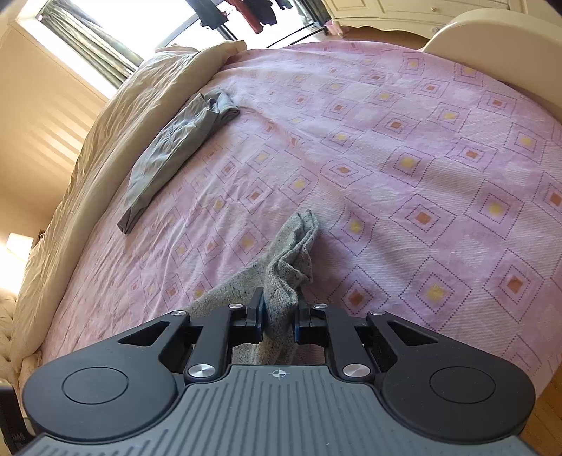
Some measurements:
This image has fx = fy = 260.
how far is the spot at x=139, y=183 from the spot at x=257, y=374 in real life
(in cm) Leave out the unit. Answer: 56.0
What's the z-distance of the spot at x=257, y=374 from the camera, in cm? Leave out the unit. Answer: 5.6
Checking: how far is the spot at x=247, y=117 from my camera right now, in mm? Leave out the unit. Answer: 420
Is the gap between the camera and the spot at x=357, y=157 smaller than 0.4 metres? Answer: Yes
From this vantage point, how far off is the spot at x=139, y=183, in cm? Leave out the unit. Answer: 50.8
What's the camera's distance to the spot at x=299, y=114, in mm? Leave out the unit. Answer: 329
